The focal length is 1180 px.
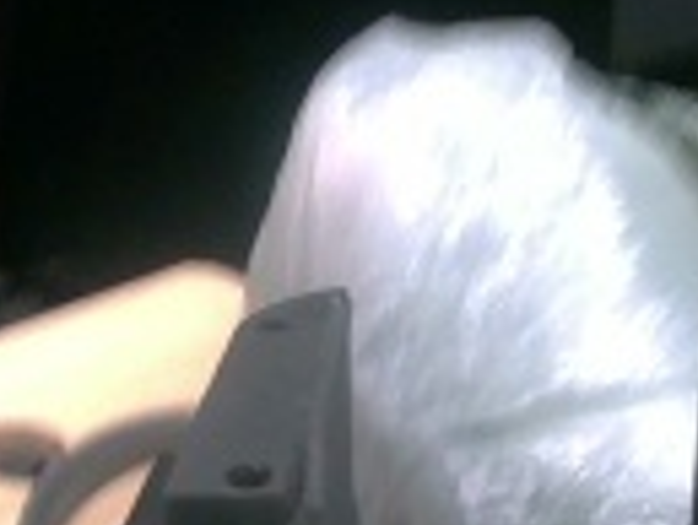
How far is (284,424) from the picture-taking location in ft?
0.27

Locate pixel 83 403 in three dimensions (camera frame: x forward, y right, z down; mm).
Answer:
(611, -135, 73)

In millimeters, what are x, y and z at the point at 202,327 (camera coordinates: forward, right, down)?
(715, -87, 40)

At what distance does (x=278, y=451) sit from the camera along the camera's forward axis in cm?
7.9

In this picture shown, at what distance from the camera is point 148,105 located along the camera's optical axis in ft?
5.20

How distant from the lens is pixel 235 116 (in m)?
1.52

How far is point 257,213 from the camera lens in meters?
1.54

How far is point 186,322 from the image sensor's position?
28.31 inches

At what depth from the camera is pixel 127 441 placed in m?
0.56

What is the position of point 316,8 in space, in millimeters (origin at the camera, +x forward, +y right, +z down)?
(1424, -36, -303)

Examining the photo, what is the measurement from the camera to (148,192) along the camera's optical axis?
5.309ft

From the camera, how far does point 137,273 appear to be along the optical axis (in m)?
1.67
